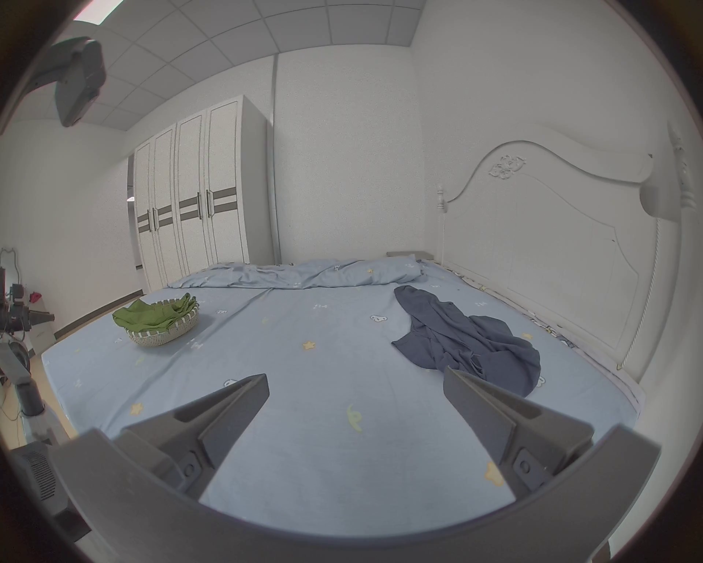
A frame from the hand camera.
Now determine: the spot at pixel x=489, y=317 or the spot at pixel x=356, y=176, which is farther from the camera?
Options: the spot at pixel x=356, y=176 | the spot at pixel x=489, y=317
the spot at pixel x=356, y=176
Now determine: the spot at pixel x=360, y=118 or the spot at pixel x=333, y=299, which is farther from the camera?
Options: the spot at pixel x=360, y=118 | the spot at pixel x=333, y=299
the spot at pixel x=360, y=118
Now determine: the spot at pixel x=331, y=146 or the spot at pixel x=502, y=278, which is farther from the camera?
Options: the spot at pixel x=331, y=146 | the spot at pixel x=502, y=278
the spot at pixel x=331, y=146
Is the gap between the camera and the spot at pixel x=255, y=173 smaller than 3.3 m?
Options: No | Yes
Yes
